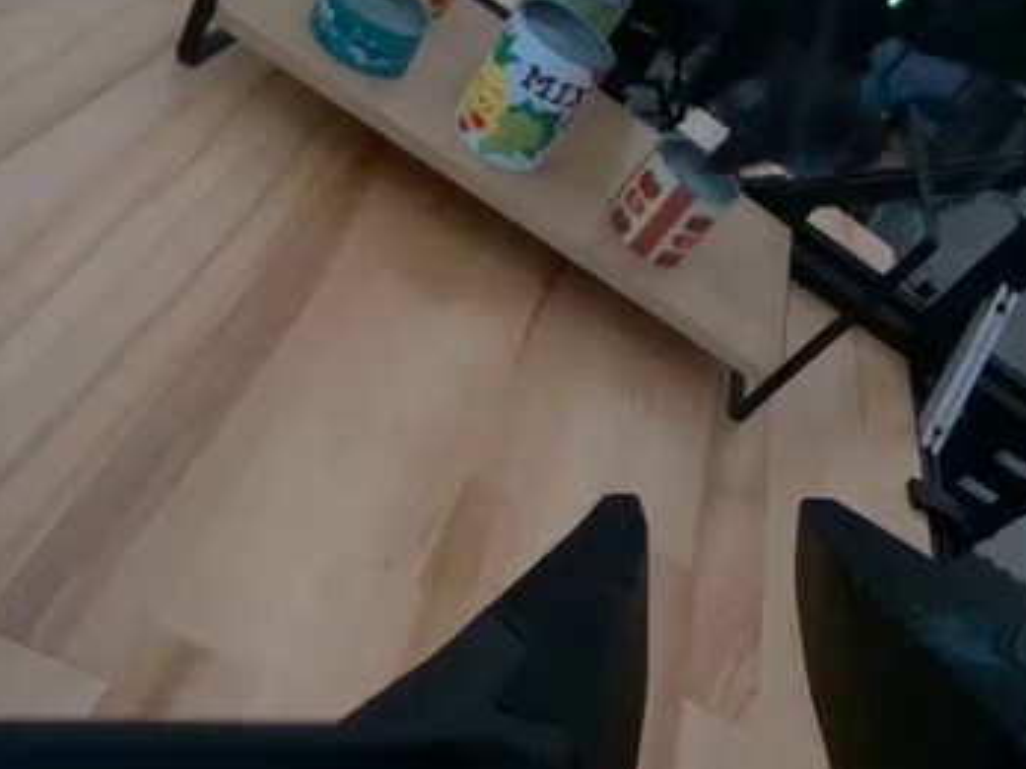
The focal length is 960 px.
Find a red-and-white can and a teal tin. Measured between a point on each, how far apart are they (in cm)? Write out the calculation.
Red-and-white can: pixel (675, 199), depth ≈ 58.6 cm
Teal tin: pixel (371, 19), depth ≈ 54.8 cm
Difference in the image plane ≈ 20.1 cm
Depth difference = 58.6 − 54.8 = 3.8 cm
Total distance = √(difference in the image plane² + depth difference²) = √(20.1² + 3.8²) = 20.5 cm
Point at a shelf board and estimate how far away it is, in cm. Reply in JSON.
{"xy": [719, 300], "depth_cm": 64.2}
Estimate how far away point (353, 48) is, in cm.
55.4
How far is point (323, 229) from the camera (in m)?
0.53
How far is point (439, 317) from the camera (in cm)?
53.6
